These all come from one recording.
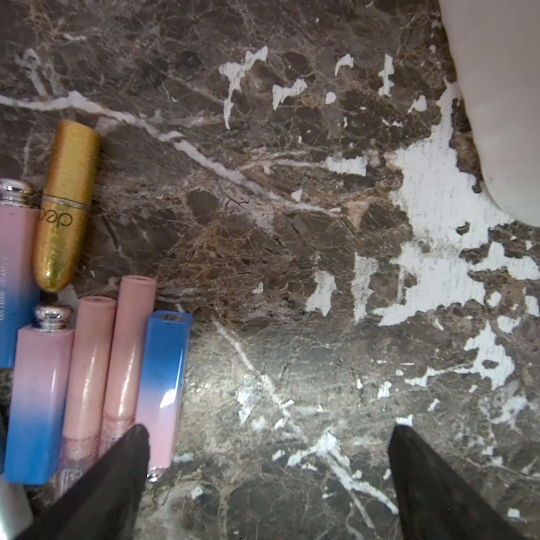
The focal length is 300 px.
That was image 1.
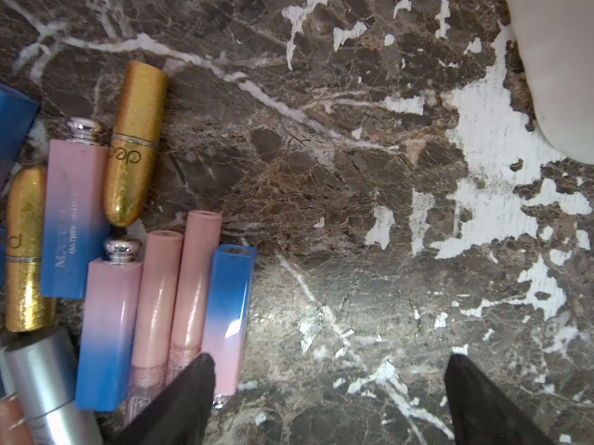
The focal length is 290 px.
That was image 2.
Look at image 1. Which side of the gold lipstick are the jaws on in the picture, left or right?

right

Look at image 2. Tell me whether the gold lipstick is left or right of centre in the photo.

left

